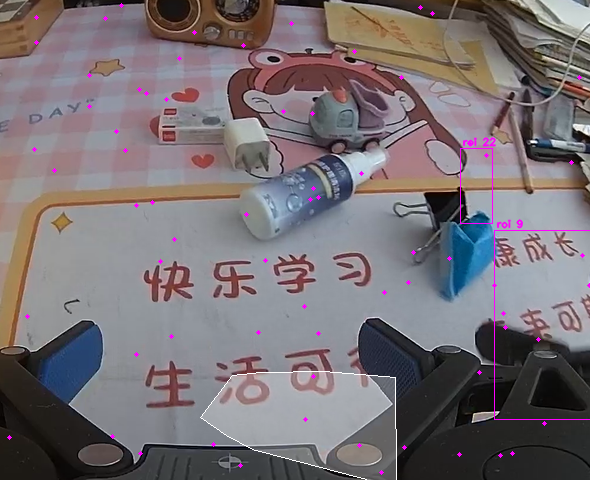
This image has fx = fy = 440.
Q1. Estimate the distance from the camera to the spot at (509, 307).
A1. Roughly 272 mm from the viewpoint.

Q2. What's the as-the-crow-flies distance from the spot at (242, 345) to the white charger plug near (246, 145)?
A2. 139 mm

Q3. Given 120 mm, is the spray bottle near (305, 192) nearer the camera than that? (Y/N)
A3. N.

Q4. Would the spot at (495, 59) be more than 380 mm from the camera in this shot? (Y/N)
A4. Y.

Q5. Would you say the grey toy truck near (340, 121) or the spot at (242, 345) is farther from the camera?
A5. The grey toy truck near (340, 121), by depth.

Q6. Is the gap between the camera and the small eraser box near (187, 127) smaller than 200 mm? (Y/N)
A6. N.

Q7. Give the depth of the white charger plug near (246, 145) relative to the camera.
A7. That's 298 mm.

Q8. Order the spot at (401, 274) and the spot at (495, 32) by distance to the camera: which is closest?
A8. The spot at (401, 274) is the nearer one.

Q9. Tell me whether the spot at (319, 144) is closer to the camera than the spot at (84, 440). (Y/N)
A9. N.

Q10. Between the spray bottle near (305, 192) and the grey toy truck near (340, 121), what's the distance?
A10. The distance is about 87 mm.

